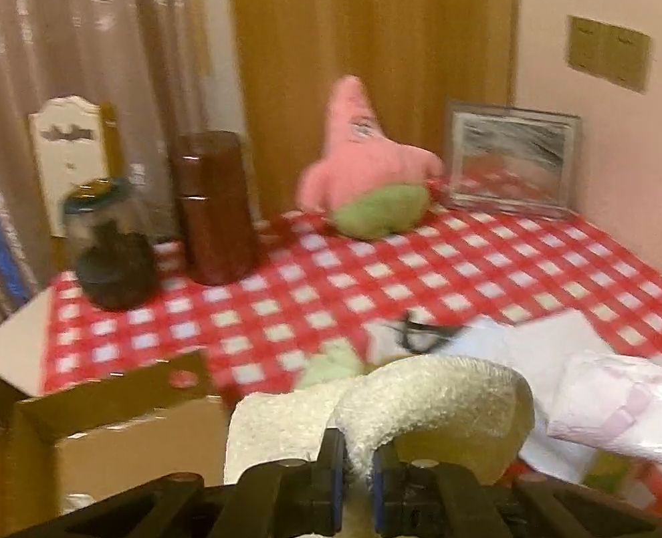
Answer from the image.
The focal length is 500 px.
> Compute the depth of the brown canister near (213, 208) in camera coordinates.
Depth: 651 millimetres.
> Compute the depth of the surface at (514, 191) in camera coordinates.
Depth: 783 millimetres.
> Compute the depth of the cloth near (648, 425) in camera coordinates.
Depth: 215 millimetres.
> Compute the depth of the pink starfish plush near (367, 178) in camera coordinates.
Depth: 707 millimetres.
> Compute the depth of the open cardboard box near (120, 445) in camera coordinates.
Depth: 466 millimetres.
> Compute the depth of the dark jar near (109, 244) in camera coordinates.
Depth: 639 millimetres.
